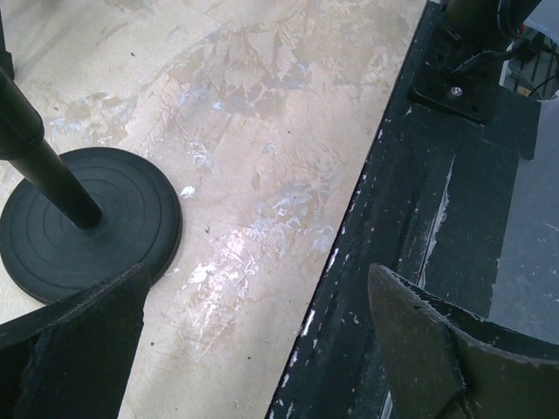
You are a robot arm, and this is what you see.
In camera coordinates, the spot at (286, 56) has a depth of 323 mm.
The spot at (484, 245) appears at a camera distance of 267 mm.
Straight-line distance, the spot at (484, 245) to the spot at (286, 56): 219 mm.
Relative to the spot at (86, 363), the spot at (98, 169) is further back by 150 mm.
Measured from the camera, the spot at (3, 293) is 224 mm away.
